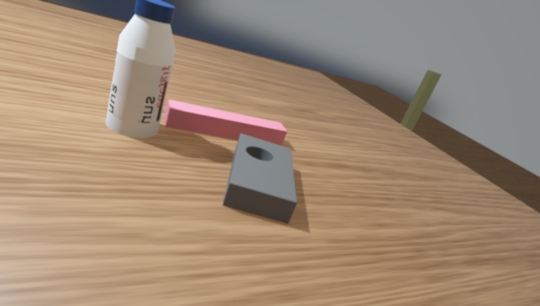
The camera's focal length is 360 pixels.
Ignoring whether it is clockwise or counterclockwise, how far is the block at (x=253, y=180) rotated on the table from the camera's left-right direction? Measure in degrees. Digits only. 90
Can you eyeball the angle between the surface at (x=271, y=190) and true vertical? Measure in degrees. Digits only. 90
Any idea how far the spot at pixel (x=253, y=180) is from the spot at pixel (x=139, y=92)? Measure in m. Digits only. 0.12
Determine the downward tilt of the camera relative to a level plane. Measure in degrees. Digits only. 23
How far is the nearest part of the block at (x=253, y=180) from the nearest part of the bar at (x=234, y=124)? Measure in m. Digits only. 0.03
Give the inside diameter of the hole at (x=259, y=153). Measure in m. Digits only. 0.03
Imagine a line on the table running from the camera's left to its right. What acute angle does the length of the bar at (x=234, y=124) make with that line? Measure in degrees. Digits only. 18
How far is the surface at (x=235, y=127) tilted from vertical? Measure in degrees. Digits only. 0
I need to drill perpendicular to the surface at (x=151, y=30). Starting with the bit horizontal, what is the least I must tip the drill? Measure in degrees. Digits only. 24
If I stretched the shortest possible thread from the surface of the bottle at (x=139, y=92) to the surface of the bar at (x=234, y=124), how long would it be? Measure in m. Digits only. 0.01
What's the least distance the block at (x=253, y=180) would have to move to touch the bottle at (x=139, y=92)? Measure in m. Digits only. 0.07
